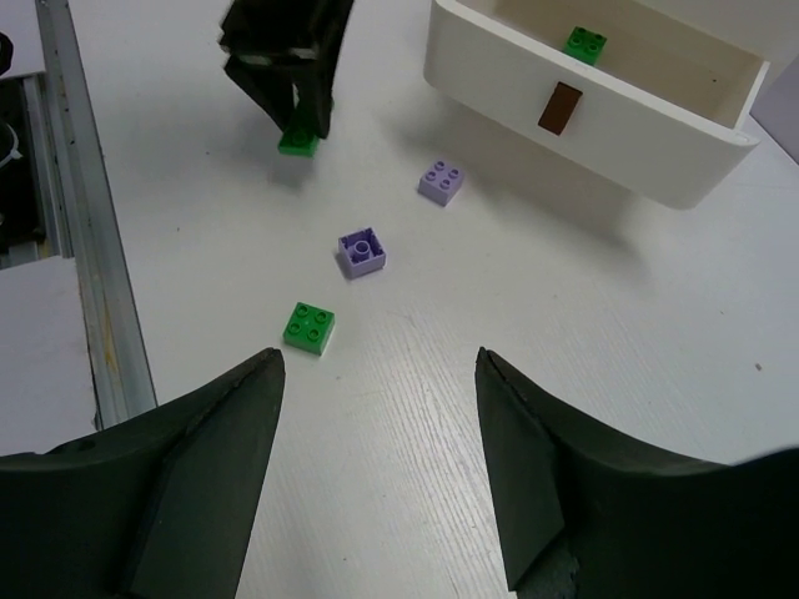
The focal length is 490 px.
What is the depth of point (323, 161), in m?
0.49
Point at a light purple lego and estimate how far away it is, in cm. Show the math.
Location: (442, 181)
Endpoints: (430, 199), (451, 165)
Apparent span = sqrt((451 - 430)^2 + (199 - 165)^2) = 40 px
True span ≈ 3.9 cm
Depth = focal length * true span / apparent span = 490 * 3.9 / 40 = 47.8 cm
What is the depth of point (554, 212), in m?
0.48
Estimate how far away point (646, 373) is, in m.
0.42
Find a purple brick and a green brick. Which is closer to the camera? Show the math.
Purple brick: pixel (362, 252), depth ≈ 43.4 cm
Green brick: pixel (308, 327), depth ≈ 38.9 cm
Comparison: 38.9 < 43.4
Closer: green brick
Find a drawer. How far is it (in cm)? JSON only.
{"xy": [653, 69], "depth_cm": 45.3}
